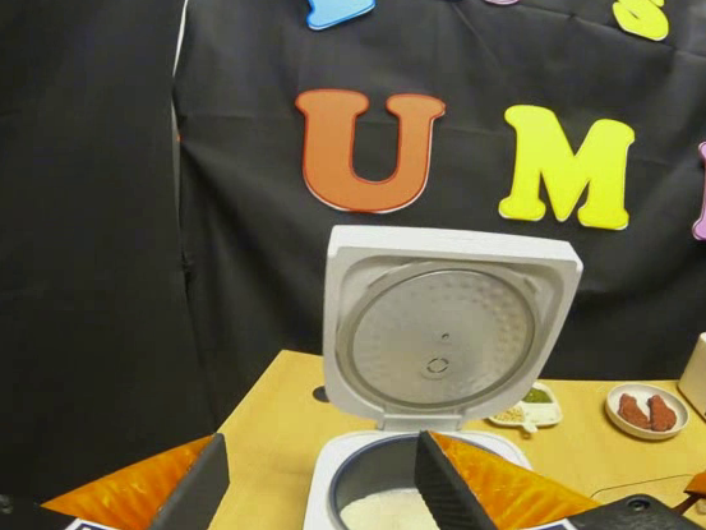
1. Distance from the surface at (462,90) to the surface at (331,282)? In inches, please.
In the real scene, the surface at (331,282) and the surface at (462,90) are separated by 26.6 inches, point to point.
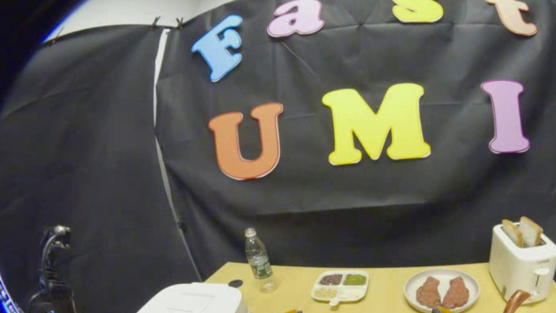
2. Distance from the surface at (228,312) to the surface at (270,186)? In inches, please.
In the real scene, the surface at (270,186) and the surface at (228,312) are separated by 24.9 inches, point to point.
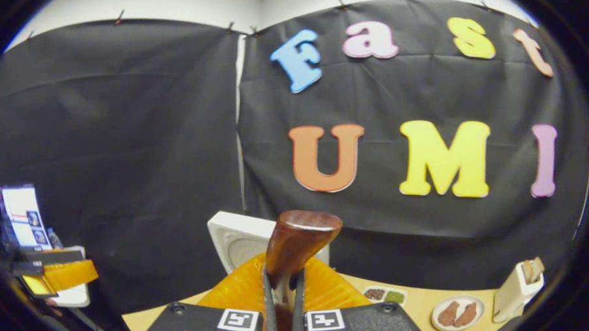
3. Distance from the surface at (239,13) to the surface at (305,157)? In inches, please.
In the real scene, the surface at (305,157) and the surface at (239,13) are separated by 49.9 inches, point to point.
